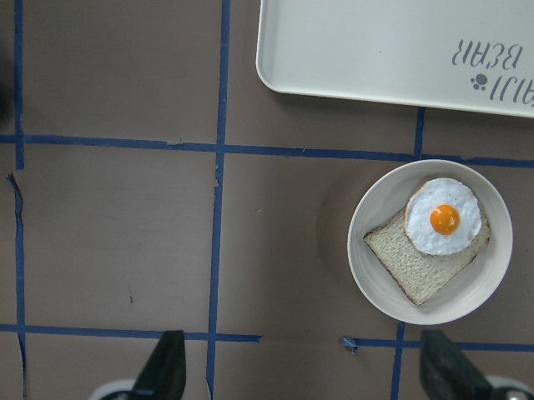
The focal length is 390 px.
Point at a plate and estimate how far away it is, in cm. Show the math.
Position in the image: (476, 283)
Endpoints: (355, 279), (505, 204)
Size in pixels = √((505 - 355)² + (279 - 204)²) = 168 px
Physical size ≈ 19.9 cm
Distance = focal length · physical size / size in pixels = 390 · 19.9 / 168 = 46.2 cm
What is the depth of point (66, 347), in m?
0.496
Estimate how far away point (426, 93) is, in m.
0.467
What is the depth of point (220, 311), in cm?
49.3
